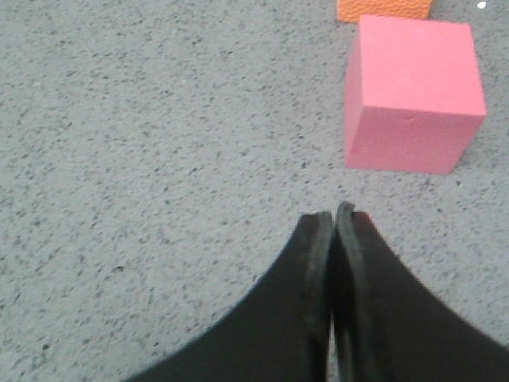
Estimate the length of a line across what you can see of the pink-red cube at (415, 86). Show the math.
Actual size ≈ 8.0 cm
Opposite edges: (411, 170), (420, 20)
Apparent size = √((420 - 411)² + (170 - 20)²) = 150 px
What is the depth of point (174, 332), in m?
0.234
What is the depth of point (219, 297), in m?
0.244
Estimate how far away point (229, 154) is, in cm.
28.5
